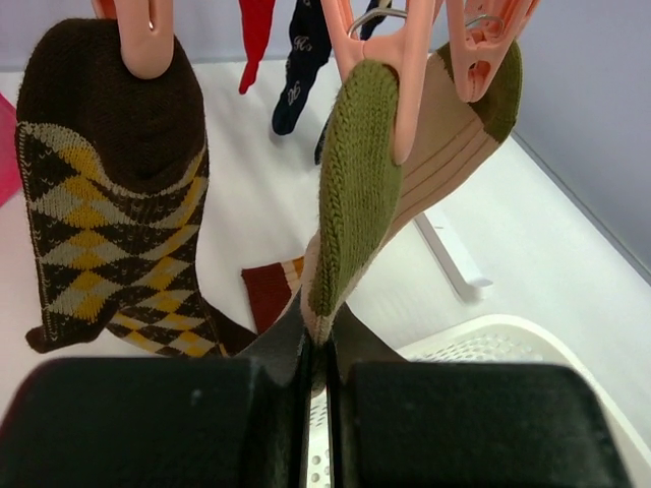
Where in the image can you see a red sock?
(254,31)

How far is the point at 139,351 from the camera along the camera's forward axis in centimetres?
32.7

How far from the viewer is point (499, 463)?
30 mm

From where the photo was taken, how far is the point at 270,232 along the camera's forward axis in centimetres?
42.7

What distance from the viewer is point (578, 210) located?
0.60 metres

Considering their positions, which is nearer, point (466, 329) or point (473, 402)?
point (473, 402)

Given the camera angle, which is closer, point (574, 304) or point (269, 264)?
point (269, 264)

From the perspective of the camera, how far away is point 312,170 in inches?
19.63

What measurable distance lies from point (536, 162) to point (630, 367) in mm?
362

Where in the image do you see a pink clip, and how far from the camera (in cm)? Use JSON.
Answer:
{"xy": [412, 92], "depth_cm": 9.6}

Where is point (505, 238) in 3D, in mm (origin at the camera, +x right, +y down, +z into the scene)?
(235, -10, 523)

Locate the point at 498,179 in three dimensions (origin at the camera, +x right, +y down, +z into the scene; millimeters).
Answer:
(258, -100, 595)

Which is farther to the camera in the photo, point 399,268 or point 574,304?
point 574,304

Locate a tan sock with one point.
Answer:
(356, 183)

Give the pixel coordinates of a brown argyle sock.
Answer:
(112, 202)

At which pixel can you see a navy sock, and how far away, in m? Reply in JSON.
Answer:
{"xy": [299, 62], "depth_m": 0.434}

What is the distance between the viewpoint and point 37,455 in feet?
0.10

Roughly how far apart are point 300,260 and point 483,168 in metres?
0.35

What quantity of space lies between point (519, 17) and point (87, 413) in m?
0.16

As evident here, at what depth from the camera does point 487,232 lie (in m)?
0.52

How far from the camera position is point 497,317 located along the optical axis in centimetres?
33.5

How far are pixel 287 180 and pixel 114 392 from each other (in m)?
0.45
